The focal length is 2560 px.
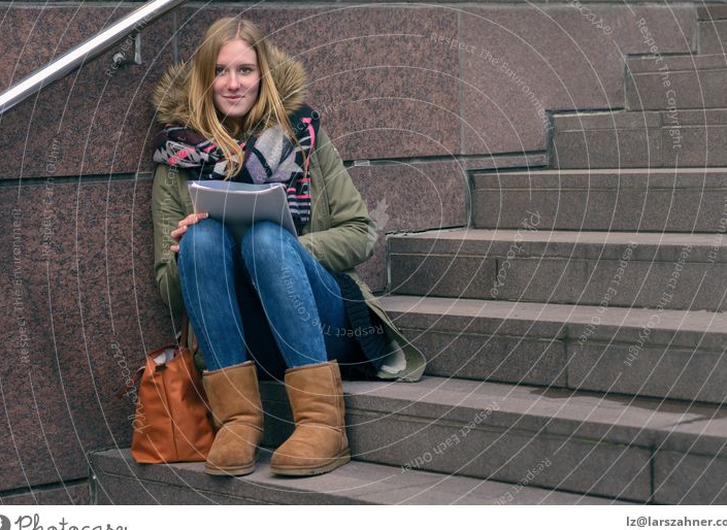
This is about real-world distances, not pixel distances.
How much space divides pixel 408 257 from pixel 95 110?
1.77 m

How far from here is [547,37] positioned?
35.0 feet

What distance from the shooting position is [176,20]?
8664 millimetres

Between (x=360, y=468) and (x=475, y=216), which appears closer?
(x=360, y=468)

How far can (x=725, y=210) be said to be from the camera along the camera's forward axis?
8564 mm

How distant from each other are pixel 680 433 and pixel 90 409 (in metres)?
2.63

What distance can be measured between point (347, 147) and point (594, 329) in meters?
2.22

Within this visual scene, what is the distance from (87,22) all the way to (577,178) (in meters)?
2.15

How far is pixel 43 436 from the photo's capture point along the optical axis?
329 inches

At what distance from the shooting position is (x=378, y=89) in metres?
9.81

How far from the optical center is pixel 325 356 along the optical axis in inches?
304

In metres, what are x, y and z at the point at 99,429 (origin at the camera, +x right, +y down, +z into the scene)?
(-0.89, 0.55, 8.62)

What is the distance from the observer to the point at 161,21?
8579mm

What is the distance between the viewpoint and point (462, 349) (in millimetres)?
8406

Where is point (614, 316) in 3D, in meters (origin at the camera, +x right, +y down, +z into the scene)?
(0.78, 0.16, 7.93)

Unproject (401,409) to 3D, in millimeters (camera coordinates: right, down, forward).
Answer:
(117, 444, 7833)

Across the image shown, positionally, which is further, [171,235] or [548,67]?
[548,67]

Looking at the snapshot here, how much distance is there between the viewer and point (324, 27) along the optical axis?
9.47m

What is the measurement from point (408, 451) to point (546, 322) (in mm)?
591

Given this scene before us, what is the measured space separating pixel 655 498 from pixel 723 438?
37 cm

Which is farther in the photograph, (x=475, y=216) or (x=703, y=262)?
(x=475, y=216)
